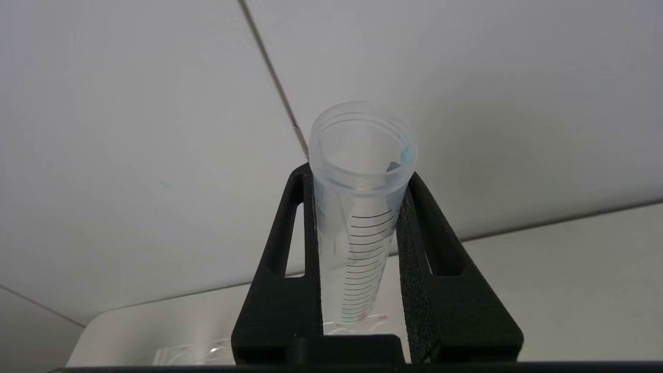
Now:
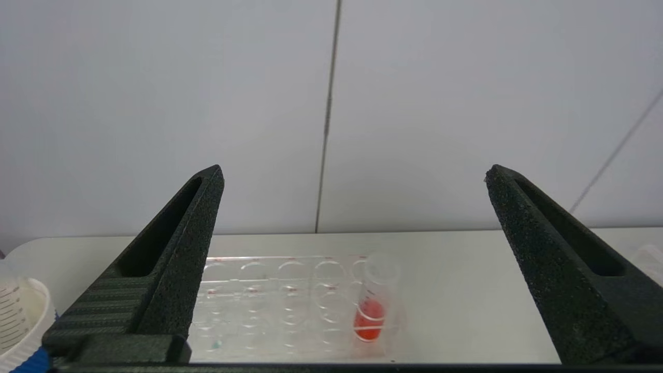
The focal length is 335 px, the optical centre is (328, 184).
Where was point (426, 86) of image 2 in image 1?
[421, 71]
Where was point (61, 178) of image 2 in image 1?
[89, 264]
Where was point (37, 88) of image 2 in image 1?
[22, 201]
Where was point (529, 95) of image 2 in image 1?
[607, 25]
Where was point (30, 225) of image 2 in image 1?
[92, 300]
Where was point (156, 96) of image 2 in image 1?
[118, 179]
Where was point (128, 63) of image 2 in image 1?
[75, 158]
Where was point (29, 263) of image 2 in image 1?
[98, 335]
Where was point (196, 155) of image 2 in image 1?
[186, 220]
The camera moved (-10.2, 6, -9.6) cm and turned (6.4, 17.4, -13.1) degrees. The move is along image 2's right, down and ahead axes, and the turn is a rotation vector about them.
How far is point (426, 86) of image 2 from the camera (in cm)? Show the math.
In image 1: (421, 71)
Lens distortion: small
With the camera's turn undone = (421, 71) rotated by (-6.4, -17.4, 13.1) degrees = (334, 126)
Disparity in x = 334 - 426 = -92 px
Pixels from centre = 334 - 328 = 6 px
Depth = (focal length * move right - pixels from centre * move ahead) / disparity = (335 * (-10.2) - 6 * (-9.6)) / (-92) = (-3417 - (-57.6)) / (-92) = -3359.4 / (-92) = 36.5 cm
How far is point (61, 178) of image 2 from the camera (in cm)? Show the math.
In image 1: (89, 264)
Lens distortion: small
With the camera's turn undone = (89, 264) rotated by (-6.4, -17.4, 13.1) degrees = (-152, 247)
Disparity in x = -152 - 61 = -213 px
Pixels from centre = -152 - 328 = -480 px
Depth = (focal length * move right - pixels from centre * move ahead) / disparity = (335 * (-10.2) - (-480) * (-9.6)) / (-213) = (-3417 - 4608) / (-213) = -8025 / (-213) = 37.7 cm
